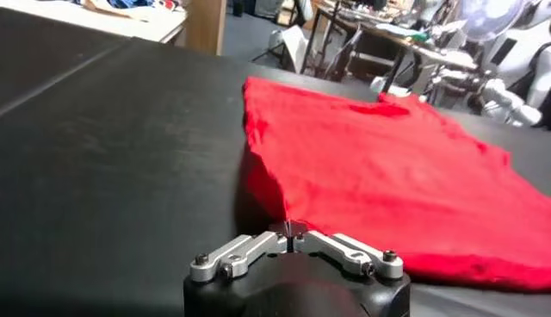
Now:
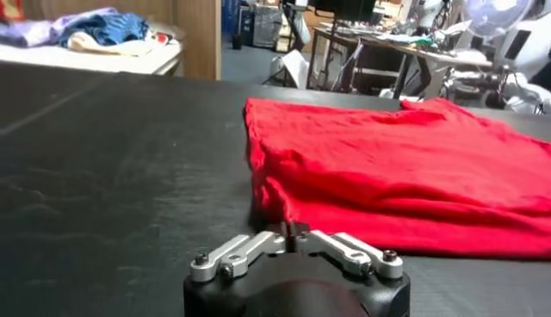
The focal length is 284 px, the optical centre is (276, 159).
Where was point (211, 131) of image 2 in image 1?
[215, 103]
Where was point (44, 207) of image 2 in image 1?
[94, 147]
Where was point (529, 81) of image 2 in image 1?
[507, 88]
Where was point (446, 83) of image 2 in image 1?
[434, 80]
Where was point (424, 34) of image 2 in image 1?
[422, 28]
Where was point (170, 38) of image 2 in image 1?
[176, 4]
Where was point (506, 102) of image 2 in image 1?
[484, 104]
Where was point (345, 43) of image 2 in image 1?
[345, 27]
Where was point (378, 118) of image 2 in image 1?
[354, 107]
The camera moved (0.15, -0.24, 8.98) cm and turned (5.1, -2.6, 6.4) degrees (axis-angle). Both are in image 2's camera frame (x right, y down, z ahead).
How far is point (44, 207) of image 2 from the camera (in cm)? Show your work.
In image 1: (94, 147)
Lens distortion: small
With the camera's turn undone = (94, 147) rotated by (-5.1, 2.6, -6.4) degrees = (112, 191)
Shift in x = 112 - 44 = 68 px
Pixels from centre = 112 - 276 = -164 px
Depth = (focal length · move right - pixels from centre · move ahead) / shift = (284 · 0.15 - (-164) · 8.98) / 68 = (42.6 - (-1472.72)) / 68 = 1515.32 / 68 = 22.3 cm
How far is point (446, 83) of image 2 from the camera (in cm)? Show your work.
In image 1: (434, 80)
Lens distortion: small
With the camera's turn undone = (434, 80) rotated by (-5.1, 2.6, -6.4) degrees = (439, 87)
Shift in x = 439 - 446 = -7 px, too small to triangulate
Depth ≈ 187.2 cm
